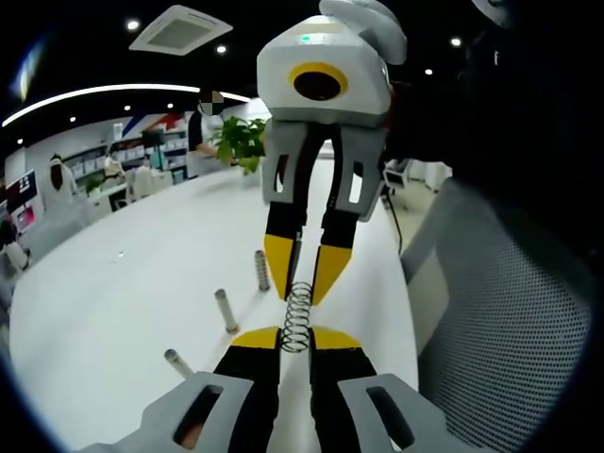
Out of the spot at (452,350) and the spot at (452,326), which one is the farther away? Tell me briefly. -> The spot at (452,326) is the farther one.
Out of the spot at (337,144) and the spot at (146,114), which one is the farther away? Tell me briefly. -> The spot at (146,114) is the farther one.
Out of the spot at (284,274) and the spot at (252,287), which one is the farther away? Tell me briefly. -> The spot at (252,287) is the farther one.
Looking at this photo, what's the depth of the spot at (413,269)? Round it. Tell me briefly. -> Somewhere near 0.29 m.
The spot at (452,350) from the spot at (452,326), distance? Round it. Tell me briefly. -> Just about 0.03 m.
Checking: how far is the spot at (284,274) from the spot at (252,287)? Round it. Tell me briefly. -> Close to 0.15 m.
